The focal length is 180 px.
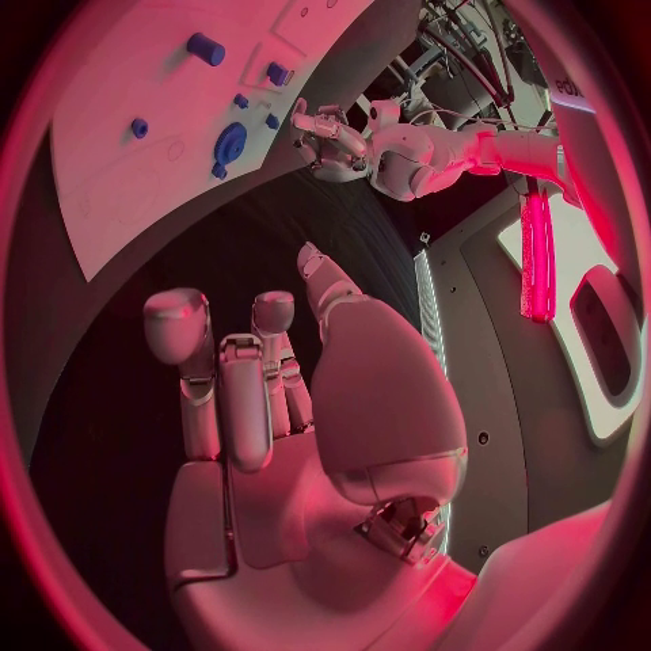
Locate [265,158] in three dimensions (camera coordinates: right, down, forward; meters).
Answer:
(-0.134, -0.325, 0.360)

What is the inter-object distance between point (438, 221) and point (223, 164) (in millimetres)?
2907

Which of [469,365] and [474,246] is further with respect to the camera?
[474,246]

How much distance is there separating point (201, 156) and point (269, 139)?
0.176 m

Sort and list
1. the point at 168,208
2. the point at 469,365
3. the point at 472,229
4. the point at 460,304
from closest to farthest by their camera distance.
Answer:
1. the point at 168,208
2. the point at 469,365
3. the point at 460,304
4. the point at 472,229

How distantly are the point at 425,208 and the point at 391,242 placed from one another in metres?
0.861

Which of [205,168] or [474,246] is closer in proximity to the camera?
[205,168]

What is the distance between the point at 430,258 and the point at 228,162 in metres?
2.691

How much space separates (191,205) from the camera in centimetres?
25.8

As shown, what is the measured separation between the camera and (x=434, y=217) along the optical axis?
2175 mm

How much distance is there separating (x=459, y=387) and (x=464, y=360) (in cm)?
20.3

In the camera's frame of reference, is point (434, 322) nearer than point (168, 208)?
No

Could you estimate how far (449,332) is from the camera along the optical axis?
1440 millimetres

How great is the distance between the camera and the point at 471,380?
1.073 metres

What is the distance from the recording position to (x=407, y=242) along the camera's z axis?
237.3 centimetres

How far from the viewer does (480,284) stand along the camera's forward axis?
4.617ft

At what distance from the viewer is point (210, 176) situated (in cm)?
23.4

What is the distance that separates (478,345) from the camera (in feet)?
3.816

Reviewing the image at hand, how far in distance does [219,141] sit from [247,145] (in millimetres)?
88

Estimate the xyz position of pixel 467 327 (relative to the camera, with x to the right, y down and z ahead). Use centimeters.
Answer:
(130.8, 1.4, 132.0)

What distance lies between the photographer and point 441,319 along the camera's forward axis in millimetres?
1592

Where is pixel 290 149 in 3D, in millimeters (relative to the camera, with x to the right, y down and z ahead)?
(-86, -414, 439)

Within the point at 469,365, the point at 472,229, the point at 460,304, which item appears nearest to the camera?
the point at 469,365
